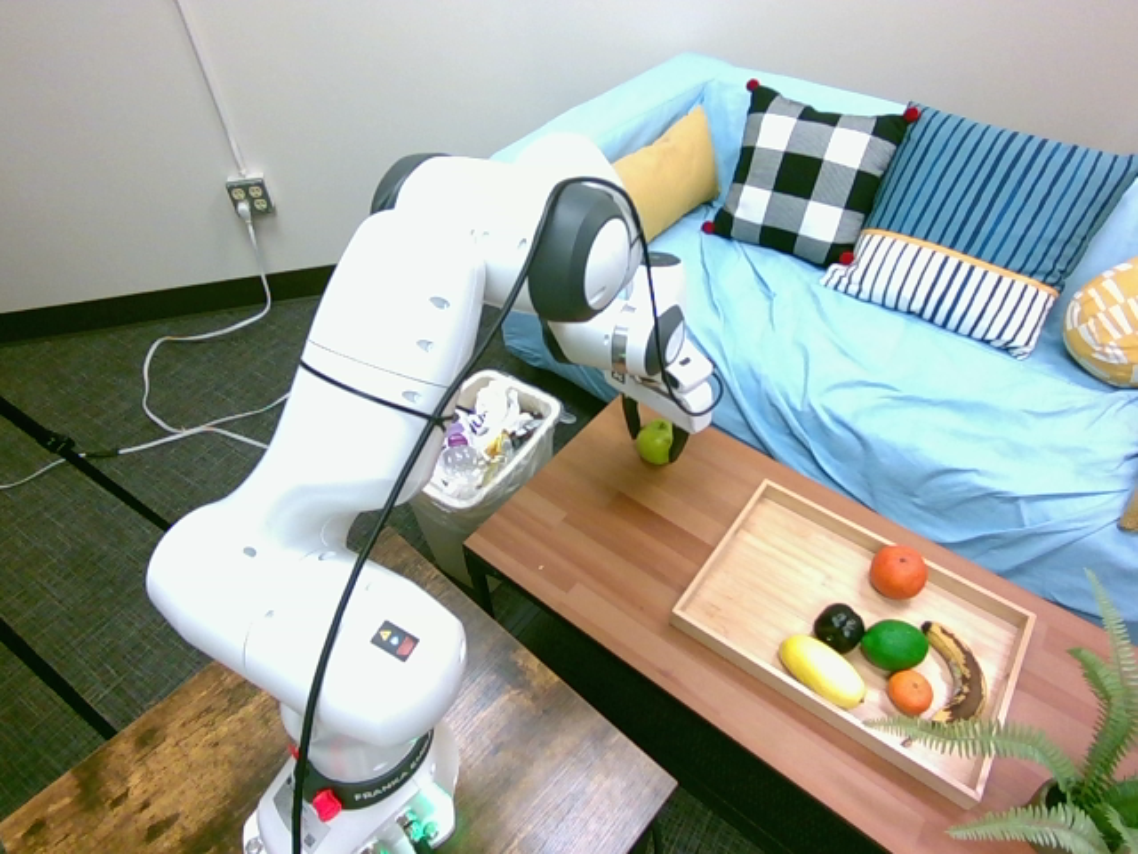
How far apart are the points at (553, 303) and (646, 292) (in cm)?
41.3
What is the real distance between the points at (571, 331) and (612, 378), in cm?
23.7
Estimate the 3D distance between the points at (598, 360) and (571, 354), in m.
0.038
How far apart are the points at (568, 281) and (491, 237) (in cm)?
6.8
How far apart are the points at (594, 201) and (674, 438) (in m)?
0.630
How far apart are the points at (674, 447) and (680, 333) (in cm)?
23.8
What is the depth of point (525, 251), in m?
0.510
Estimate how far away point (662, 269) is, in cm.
92.2
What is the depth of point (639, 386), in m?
1.092
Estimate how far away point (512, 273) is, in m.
0.522
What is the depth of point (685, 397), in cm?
100.3
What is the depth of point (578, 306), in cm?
52.5
